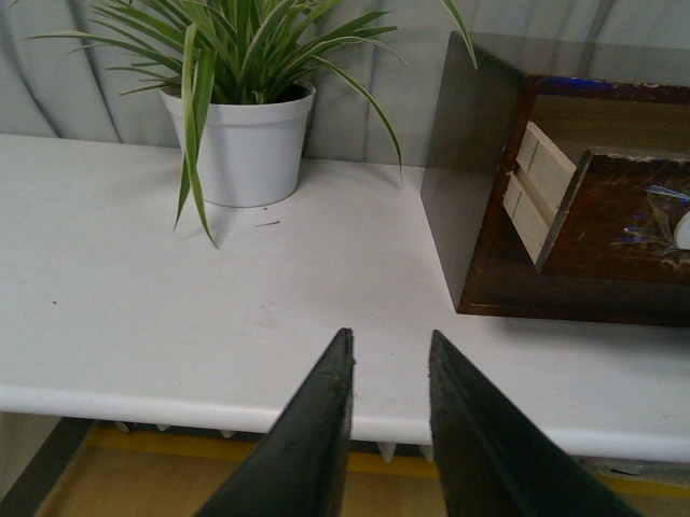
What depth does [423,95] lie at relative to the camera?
637 mm

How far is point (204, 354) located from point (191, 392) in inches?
1.50

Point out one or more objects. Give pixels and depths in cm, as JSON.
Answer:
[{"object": "potted spider plant", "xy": [242, 119], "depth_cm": 47.4}]

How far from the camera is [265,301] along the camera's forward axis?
41.0cm

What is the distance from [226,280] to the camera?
17.09 inches

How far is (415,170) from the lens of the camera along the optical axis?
0.693 m

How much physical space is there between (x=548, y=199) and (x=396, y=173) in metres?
0.431

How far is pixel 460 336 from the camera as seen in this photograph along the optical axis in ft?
1.253

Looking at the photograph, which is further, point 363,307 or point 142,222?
point 142,222

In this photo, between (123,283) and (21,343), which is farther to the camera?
(123,283)

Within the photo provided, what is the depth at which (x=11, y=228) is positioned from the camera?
0.494 metres

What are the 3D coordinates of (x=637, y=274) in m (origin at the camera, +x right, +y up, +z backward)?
(0.176, -0.006, -0.257)

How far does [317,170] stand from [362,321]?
1.138 ft

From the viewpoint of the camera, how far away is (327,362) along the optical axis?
84 millimetres

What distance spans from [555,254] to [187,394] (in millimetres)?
271

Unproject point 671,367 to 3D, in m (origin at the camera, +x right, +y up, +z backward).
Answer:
(0.279, -0.088, -0.364)

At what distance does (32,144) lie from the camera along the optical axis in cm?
69.8

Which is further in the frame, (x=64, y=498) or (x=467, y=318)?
(x=64, y=498)
